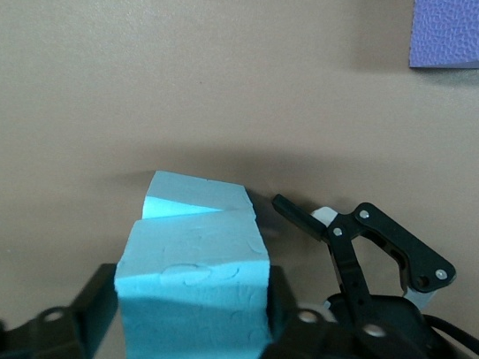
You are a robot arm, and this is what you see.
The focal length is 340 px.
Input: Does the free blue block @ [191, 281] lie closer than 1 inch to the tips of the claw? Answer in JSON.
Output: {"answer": false}
